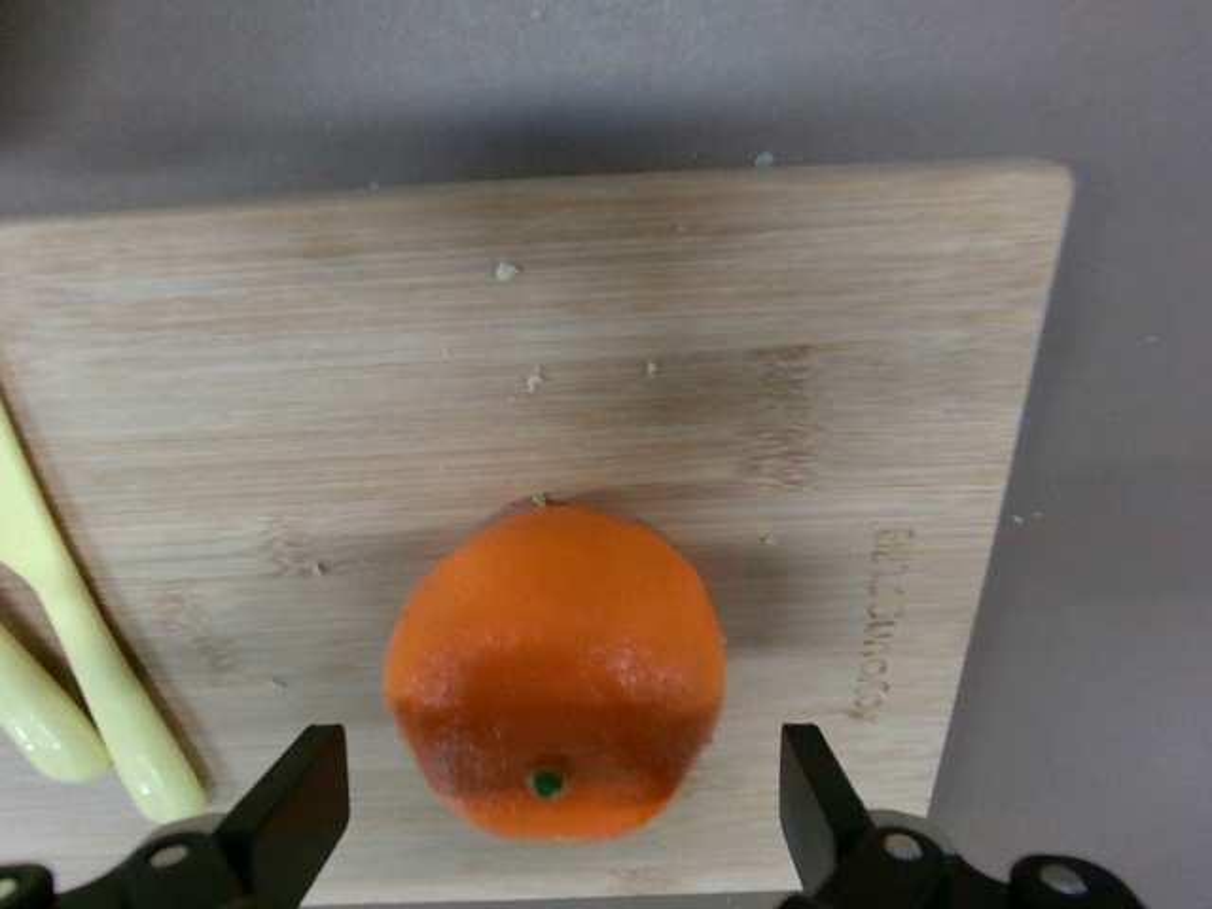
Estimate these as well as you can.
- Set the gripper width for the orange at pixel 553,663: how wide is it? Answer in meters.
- Approximately 0.072 meters.
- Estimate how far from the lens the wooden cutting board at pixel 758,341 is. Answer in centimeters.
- Approximately 15.9 centimeters.
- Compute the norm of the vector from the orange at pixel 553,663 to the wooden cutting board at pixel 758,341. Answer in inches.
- Approximately 3.1 inches.
